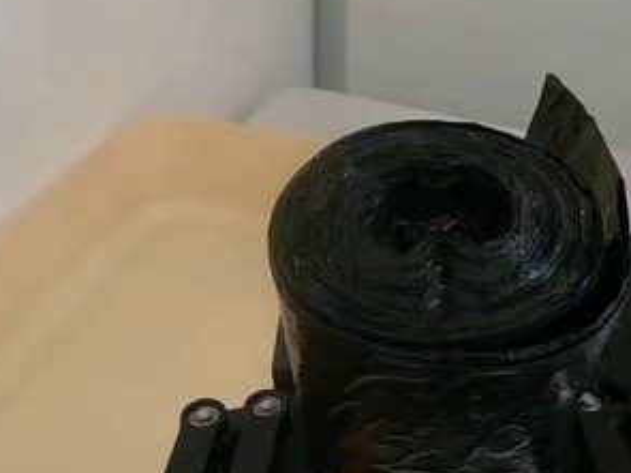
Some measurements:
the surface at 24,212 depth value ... 0.570 m
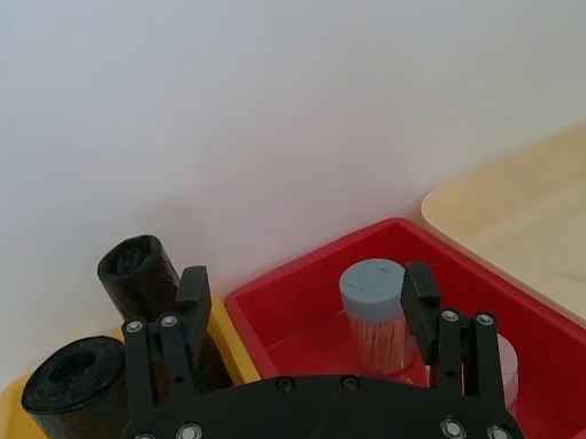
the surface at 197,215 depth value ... 0.357 m
